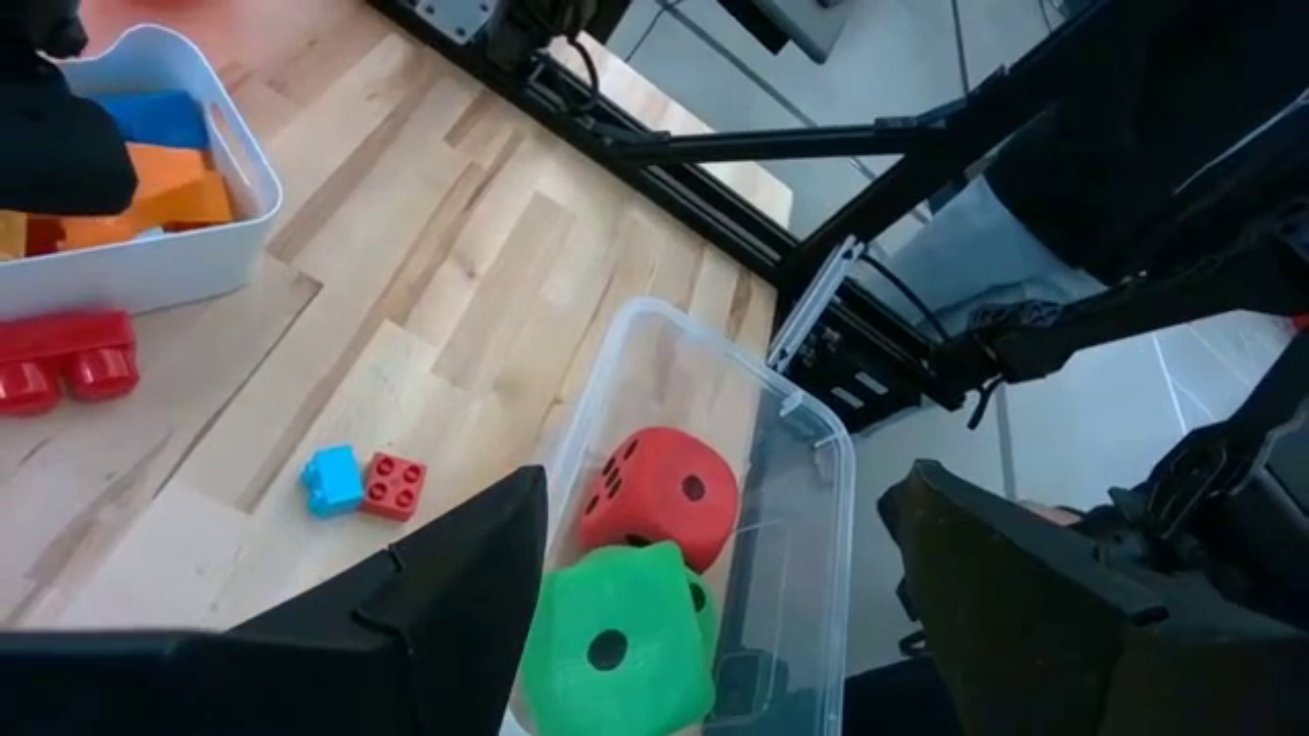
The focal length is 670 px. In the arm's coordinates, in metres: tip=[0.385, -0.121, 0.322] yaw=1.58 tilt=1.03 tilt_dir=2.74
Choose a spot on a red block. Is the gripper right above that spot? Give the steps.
Red block: at (665, 493)
Spot straight below the gripper: (335, 688)
Error right in the image ≈ 0.158 m
Error up in the image ≈ 0.119 m
Image right, in the arm's axes = (cos(yaw), sin(yaw)) = (cos(1.58), sin(1.58)) = (-0.009, 1.000)
Image up, in the arm's axes = (-sin(yaw), cos(yaw)) = (-1.000, -0.009)
Move = error right × image right + error up × image up = 0.158 × (-0.009, 1.000) + 0.119 × (-1.000, -0.009) = (-0.120, 0.157) m
Target = tip + move = (0.385, -0.121) + (-0.120, 0.157) = (0.265, 0.036) m
Distance to move = √((-0.120)² + 0.157²) = 0.198 m
Lined up (within 0.02 m)? 0.198 ≥ 0.02, so no
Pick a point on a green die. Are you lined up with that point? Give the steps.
Green die: at (616, 665)
Spot straight below the gripper: (335, 688)
Error right in the image ≈ 0.089 m
Error up in the image ≈ 0.002 m
Image right, in the arm's axes = (cos(yaw), sin(yaw)) = (cos(1.58), sin(1.58)) = (-0.009, 1.000)
Image up, in the arm's axes = (-sin(yaw), cos(yaw)) = (-1.000, -0.009)
Move = error right × image right + error up × image up = 0.089 × (-0.009, 1.000) + 0.002 × (-1.000, -0.009) = (-0.003, 0.089) m
Target = tip + move = (0.385, -0.121) + (-0.003, 0.089) = (0.382, -0.032) m
Distance to move = √((-0.003)² + 0.089²) = 0.089 m
Lined up (within 0.02 m)? 0.089 ≥ 0.02, so no
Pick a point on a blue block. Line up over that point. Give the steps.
Blue block: at (330, 477)
Spot straight below the gripper: (335, 688)
Error right in the image ≈ -0.033 m
Error up in the image ≈ 0.102 m
Image right, in the arm's axes = (cos(yaw), sin(yaw)) = (cos(1.58), sin(1.58)) = (-0.009, 1.000)
Image up, in the arm's axes = (-sin(yaw), cos(yaw)) = (-1.000, -0.009)
Move = error right × image right + error up × image up = -0.033 × (-0.009, 1.000) + 0.102 × (-1.000, -0.009) = (-0.102, -0.034) m
Target = tip + move = (0.385, -0.121) + (-0.102, -0.034) = (0.283, -0.155) m
Distance to move = √((-0.102)² + (-0.034)²) = 0.108 m
Lined up already (within 0.02 m)? 0.108 ≥ 0.02, so no
